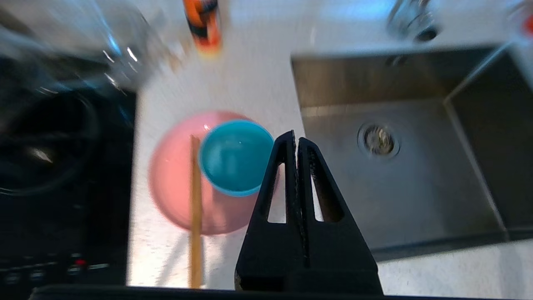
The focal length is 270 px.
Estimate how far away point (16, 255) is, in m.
0.365
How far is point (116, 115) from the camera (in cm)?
45.8
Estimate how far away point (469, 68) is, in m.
0.660
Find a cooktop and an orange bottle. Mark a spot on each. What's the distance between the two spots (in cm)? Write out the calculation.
Cooktop: pixel (67, 129), depth ~ 43.6 cm
Orange bottle: pixel (202, 15), depth ~ 42.3 cm
Gap across the image ~ 28.7 cm
Depth gap = 43.6 - 42.3 = 1.3 cm
Distance = sqrt(gap across the image**2 + depth gap**2) = sqrt(28.7**2 + 1.3**2) = 28.7 cm
